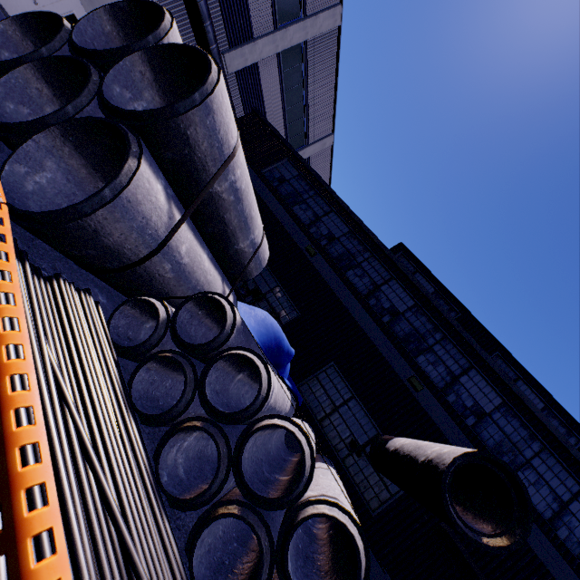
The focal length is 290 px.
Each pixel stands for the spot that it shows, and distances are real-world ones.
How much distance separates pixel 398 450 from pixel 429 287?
965 centimetres

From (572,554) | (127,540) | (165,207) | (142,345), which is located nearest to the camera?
(127,540)

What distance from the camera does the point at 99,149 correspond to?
4.84 m

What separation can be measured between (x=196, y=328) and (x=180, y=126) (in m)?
3.30

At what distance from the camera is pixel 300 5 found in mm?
15352

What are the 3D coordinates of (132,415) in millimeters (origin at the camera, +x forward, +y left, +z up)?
(3707, 2010, -1604)

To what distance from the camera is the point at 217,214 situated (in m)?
6.39

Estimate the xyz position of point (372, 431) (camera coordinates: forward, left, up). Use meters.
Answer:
(8.85, -2.53, -4.33)

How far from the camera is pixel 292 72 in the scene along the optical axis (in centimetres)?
1794

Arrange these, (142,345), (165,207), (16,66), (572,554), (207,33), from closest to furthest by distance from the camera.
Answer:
1. (142,345)
2. (165,207)
3. (16,66)
4. (572,554)
5. (207,33)

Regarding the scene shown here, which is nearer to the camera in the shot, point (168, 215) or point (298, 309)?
point (168, 215)

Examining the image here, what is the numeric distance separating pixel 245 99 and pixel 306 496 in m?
20.0

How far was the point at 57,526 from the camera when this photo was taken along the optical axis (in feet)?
2.70

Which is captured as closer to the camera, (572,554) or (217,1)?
(572,554)

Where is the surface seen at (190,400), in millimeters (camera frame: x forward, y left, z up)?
(4055, 1387, -1540)

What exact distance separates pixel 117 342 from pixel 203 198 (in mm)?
3141

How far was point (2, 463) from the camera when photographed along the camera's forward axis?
0.84 metres

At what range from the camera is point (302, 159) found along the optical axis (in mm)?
13461

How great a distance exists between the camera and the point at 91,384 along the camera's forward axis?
3105 millimetres

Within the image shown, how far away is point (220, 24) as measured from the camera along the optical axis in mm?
14086

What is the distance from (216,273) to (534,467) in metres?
10.3

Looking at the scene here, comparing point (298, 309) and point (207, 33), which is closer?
point (298, 309)

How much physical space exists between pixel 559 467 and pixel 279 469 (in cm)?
842
